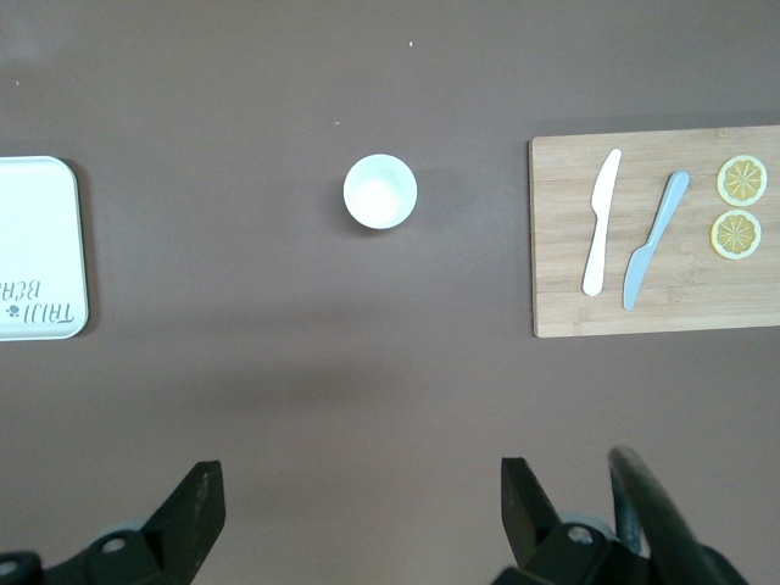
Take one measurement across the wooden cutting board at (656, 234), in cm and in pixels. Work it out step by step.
True size ≈ 23.6 cm
Endpoints: (652, 132), (661, 331)
Size in the image = sqrt((661 - 652)^2 + (331 - 132)^2) = 199 px
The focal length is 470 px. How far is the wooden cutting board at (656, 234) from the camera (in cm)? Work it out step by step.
Distance from the camera = focal length * true size / size in the image = 470 * 23.6 / 199 = 55.7 cm
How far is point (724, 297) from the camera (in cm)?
56.4
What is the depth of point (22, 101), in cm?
56.0
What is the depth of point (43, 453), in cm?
60.0
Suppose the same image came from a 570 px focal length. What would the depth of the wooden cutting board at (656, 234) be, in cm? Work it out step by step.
Distance from the camera = focal length * true size / size in the image = 570 * 23.6 / 199 = 67.6 cm
